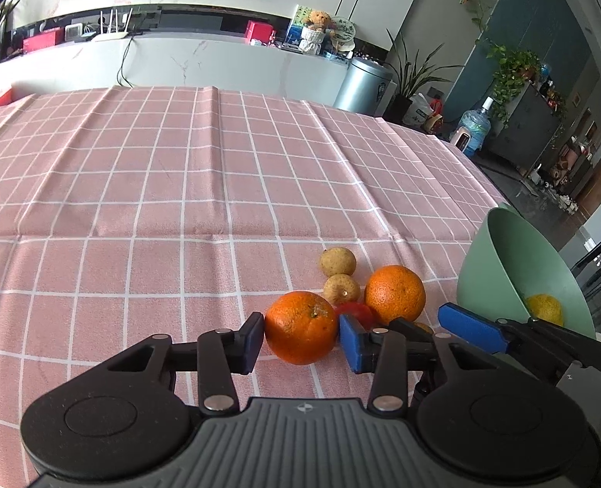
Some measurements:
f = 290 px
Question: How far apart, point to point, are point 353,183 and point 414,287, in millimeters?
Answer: 176 mm

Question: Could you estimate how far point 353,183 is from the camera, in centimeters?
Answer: 33.5 cm

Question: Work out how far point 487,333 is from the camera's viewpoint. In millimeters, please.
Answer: 143 mm

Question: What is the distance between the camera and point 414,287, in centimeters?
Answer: 19.3 cm

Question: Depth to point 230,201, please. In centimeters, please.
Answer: 24.9 cm

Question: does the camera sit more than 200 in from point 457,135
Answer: no

